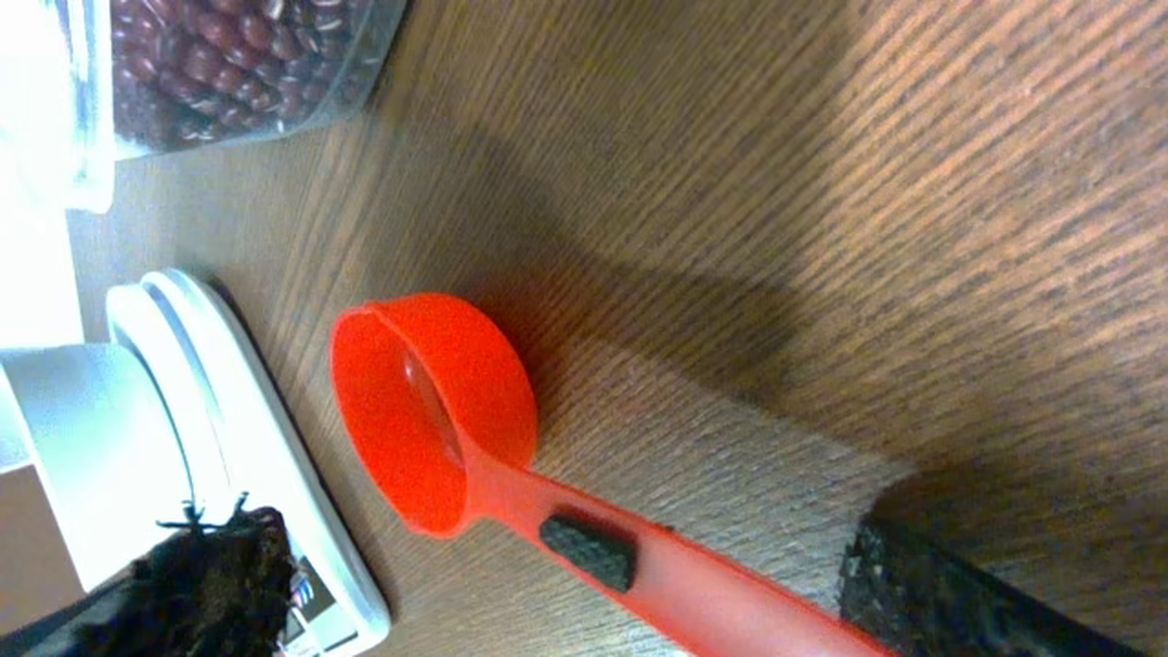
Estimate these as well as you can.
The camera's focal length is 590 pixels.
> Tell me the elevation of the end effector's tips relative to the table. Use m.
0.033
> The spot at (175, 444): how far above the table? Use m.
0.042
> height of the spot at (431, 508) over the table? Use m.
0.023
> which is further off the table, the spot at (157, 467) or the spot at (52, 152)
spot at (52, 152)
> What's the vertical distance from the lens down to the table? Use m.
0.090
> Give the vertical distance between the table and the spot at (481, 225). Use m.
0.000
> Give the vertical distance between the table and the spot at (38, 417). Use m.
0.082
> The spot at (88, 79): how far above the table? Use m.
0.068
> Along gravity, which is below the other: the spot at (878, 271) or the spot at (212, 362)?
spot at (878, 271)
